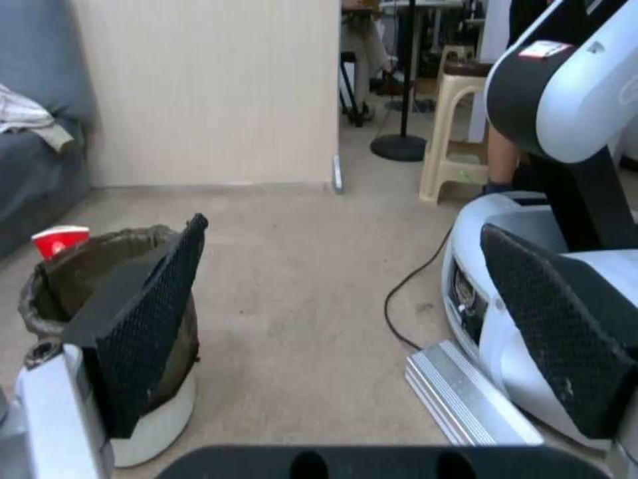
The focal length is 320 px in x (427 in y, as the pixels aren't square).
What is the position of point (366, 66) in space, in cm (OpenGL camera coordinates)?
(35.8, 103.2, -256.1)

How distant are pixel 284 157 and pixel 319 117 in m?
0.228

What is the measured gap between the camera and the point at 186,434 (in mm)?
627

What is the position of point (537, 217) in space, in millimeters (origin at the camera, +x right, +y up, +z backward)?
(538, 44, -804)

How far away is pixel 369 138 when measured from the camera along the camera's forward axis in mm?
2381

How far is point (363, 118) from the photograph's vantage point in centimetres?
276.2

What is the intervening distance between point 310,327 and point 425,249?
544mm

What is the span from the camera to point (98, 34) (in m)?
1.376

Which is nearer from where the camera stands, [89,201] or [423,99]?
[89,201]

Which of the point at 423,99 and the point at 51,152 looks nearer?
the point at 51,152

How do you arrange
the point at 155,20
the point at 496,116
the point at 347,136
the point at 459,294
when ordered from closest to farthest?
the point at 496,116 < the point at 459,294 < the point at 155,20 < the point at 347,136

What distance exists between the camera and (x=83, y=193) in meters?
1.496

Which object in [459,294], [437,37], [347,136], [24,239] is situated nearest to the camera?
[459,294]

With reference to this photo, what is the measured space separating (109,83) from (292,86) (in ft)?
2.686

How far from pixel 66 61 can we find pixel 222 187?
28.43 inches

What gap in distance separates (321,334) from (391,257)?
1.357 feet

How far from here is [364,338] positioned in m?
0.842

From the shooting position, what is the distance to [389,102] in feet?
11.188

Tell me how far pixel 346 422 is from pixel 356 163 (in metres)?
1.420

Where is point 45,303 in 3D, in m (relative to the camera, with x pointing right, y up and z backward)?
(-0.469, -0.079, -0.547)

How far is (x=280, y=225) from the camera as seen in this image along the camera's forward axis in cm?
132.8

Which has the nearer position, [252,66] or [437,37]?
[252,66]

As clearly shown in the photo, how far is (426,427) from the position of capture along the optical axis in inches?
25.48
